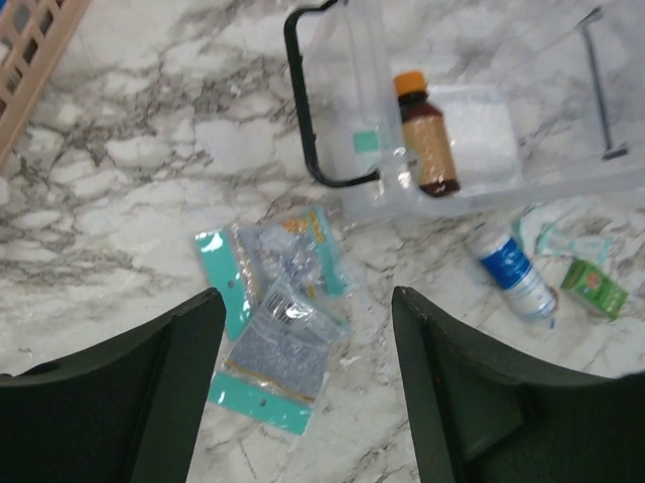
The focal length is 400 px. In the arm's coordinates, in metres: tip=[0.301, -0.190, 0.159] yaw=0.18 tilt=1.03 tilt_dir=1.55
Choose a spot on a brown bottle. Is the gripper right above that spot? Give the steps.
Brown bottle: at (424, 128)
Spot straight below the gripper: (253, 296)
Error right in the image ≈ 0.118 m
Error up in the image ≈ 0.123 m
Image right, in the arm's axes = (cos(yaw), sin(yaw)) = (cos(0.18), sin(0.18)) = (0.984, 0.179)
Image up, in the arm's axes = (-sin(yaw), cos(yaw)) = (-0.179, 0.984)
Move = error right × image right + error up × image up = 0.118 × (0.984, 0.179) + 0.123 × (-0.179, 0.984) = (0.094, 0.142) m
New position = tip + move = (0.301, -0.190) + (0.094, 0.142) = (0.395, -0.048) m
Length of the move = √(0.094² + 0.142²) = 0.170 m
Lined up (within 0.02 m)? 0.170 ≥ 0.02, so no
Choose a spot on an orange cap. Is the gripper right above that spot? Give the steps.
Orange cap: at (408, 83)
Spot straight below the gripper: (253, 296)
Error right in the image ≈ 0.110 m
Error up in the image ≈ 0.162 m
Image right, in the arm's axes = (cos(yaw), sin(yaw)) = (cos(0.18), sin(0.18)) = (0.984, 0.179)
Image up, in the arm's axes = (-sin(yaw), cos(yaw)) = (-0.179, 0.984)
Move = error right × image right + error up × image up = 0.110 × (0.984, 0.179) + 0.162 × (-0.179, 0.984) = (0.079, 0.179) m
New position = tip + move = (0.301, -0.190) + (0.079, 0.179) = (0.380, -0.011) m
Length of the move = √(0.079² + 0.179²) = 0.196 m
Lined up (within 0.02 m)? 0.196 ≥ 0.02, so no
